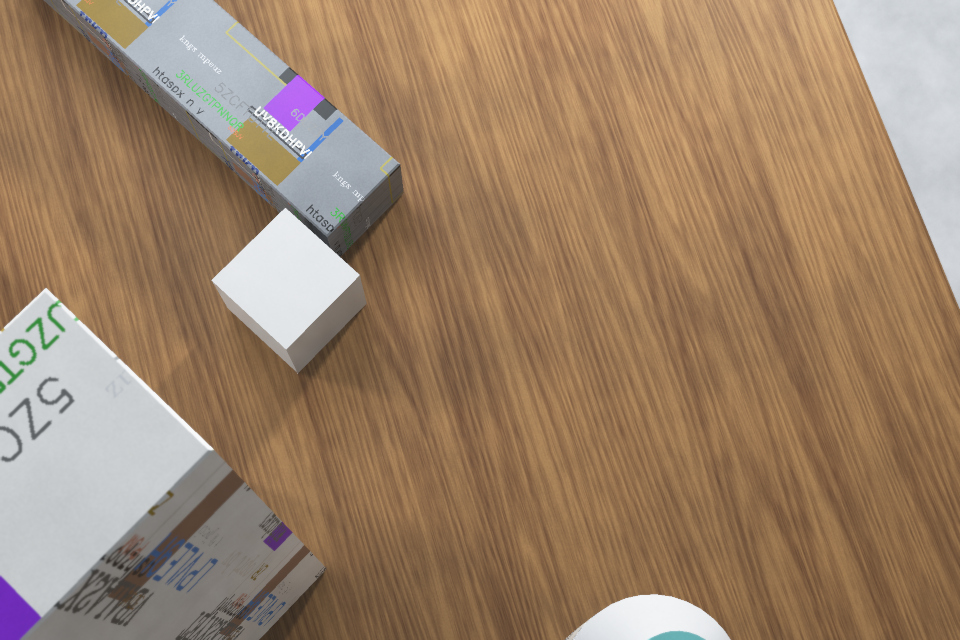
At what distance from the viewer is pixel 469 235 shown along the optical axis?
2.161ft

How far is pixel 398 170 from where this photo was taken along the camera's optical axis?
24.91 inches

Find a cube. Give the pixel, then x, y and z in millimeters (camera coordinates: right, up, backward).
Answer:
[291, 290], at (-78, 12, -606)

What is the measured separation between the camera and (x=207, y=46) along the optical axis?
0.641m

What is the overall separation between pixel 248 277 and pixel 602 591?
198 mm

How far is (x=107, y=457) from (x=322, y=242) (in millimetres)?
280

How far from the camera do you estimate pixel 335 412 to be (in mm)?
637

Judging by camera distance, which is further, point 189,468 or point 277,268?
point 277,268

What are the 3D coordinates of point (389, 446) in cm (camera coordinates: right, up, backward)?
(-3.9, -5.5, -63.3)

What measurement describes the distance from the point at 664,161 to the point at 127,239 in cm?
24.5

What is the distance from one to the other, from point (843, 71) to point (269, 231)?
0.909ft

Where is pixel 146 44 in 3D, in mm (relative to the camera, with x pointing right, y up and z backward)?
(-146, 120, -641)

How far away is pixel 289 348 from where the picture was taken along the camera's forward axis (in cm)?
60.2

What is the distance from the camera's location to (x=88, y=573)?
0.334m

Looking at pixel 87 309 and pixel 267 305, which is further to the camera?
pixel 87 309

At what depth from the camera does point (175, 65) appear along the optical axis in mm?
638

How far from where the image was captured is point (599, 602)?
0.617 meters

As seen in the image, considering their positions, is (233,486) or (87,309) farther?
(87,309)
